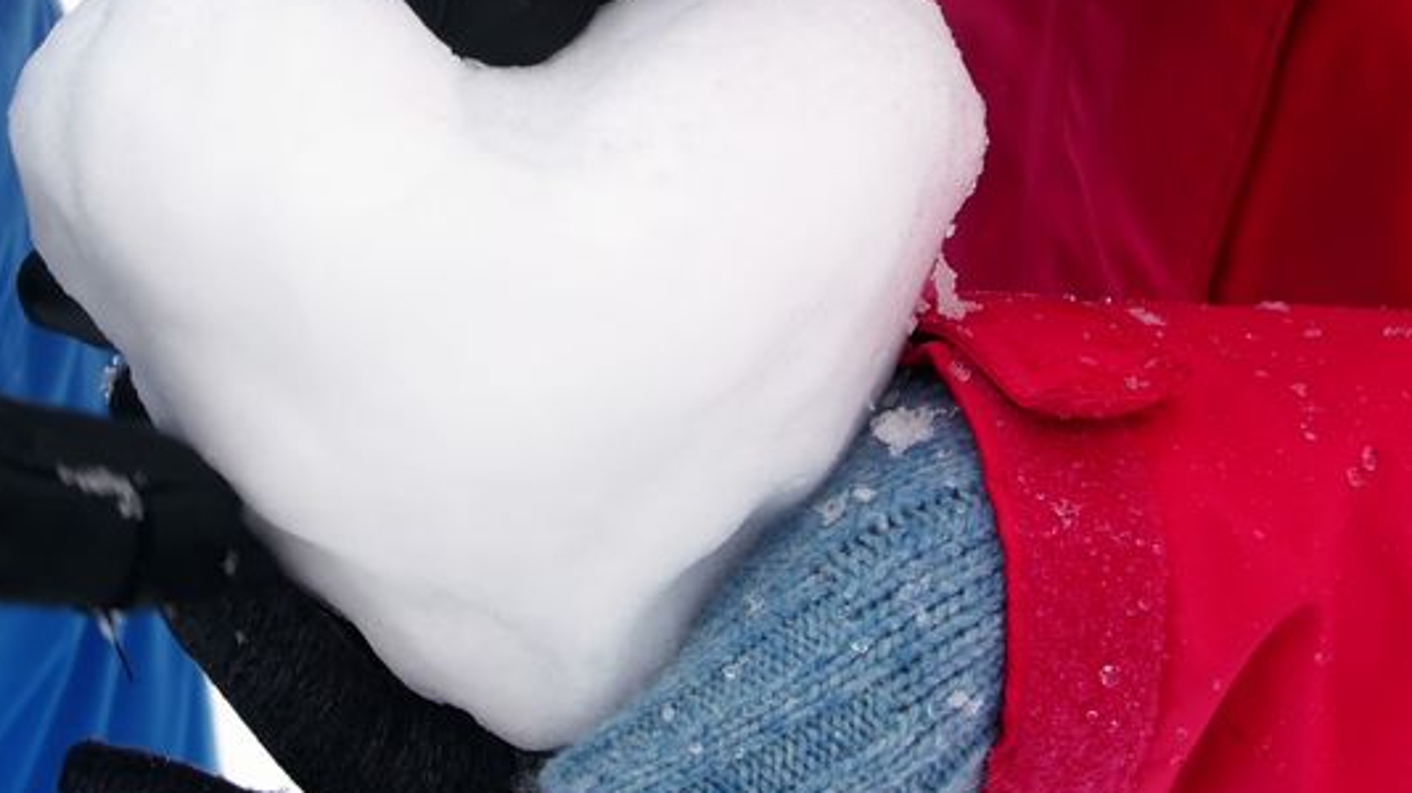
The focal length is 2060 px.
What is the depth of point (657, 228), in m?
0.354
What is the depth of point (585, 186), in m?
0.356
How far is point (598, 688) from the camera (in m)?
0.394
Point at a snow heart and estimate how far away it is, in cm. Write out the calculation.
Position in the image: (503, 284)
Edges: (40, 239), (905, 307)
Apparent size = √((905 − 40)² + (307 − 239)²) = 868 px
Physical size ≈ 15.3 cm
Distance from the camera = focal length × physical size ÷ apparent size = 2060 × 15.3 ÷ 868 = 36.3 cm
